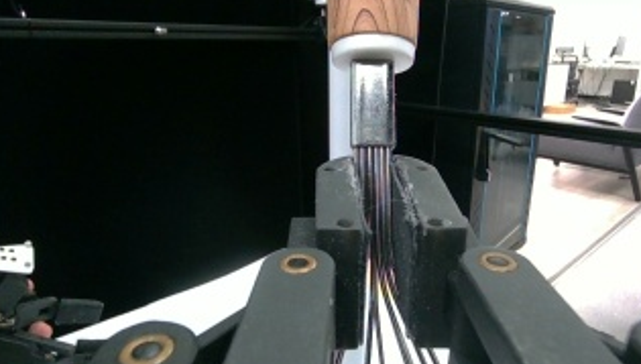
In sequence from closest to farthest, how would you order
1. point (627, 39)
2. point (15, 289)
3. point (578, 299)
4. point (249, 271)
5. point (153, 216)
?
point (15, 289), point (249, 271), point (153, 216), point (578, 299), point (627, 39)

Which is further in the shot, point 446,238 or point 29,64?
point 29,64

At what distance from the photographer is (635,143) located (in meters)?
0.960

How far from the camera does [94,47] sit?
111.1cm

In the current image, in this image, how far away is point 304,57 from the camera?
149.9cm

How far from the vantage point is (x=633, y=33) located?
377.3 centimetres

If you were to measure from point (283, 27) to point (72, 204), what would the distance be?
2.556 ft

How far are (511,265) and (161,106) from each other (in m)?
1.278

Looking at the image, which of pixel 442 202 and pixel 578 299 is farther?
pixel 578 299

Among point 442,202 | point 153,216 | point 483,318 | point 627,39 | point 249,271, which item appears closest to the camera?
point 483,318

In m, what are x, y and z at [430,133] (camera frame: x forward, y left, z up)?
(1.545, -0.390, 0.172)

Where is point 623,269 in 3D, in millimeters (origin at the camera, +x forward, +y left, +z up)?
(1998, -1437, -415)

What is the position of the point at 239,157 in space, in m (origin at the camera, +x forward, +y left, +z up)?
(1.427, 0.256, 0.077)

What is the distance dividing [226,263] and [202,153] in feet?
1.256

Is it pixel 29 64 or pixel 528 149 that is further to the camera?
pixel 528 149

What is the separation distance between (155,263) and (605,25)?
4357 mm

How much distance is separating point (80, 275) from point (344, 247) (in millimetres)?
1308

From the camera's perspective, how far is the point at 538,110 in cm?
190.9

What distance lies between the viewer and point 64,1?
104.4 centimetres

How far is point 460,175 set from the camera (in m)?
1.602

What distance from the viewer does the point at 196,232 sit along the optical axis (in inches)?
54.58

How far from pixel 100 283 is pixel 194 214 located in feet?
1.015

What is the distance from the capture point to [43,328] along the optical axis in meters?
0.427
